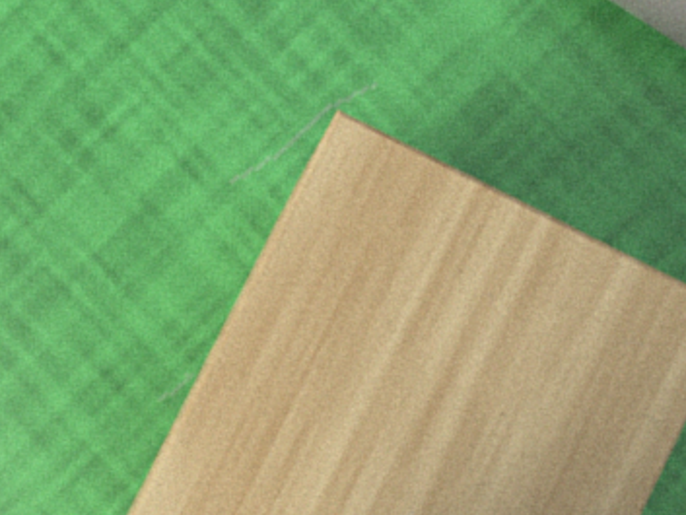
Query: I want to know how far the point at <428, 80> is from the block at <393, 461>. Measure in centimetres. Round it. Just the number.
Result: 10
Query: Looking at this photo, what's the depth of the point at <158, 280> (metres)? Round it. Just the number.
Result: 0.20
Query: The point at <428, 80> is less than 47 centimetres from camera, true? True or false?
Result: true
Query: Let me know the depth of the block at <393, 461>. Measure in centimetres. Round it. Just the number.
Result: 13
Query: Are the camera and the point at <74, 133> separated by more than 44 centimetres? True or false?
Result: false
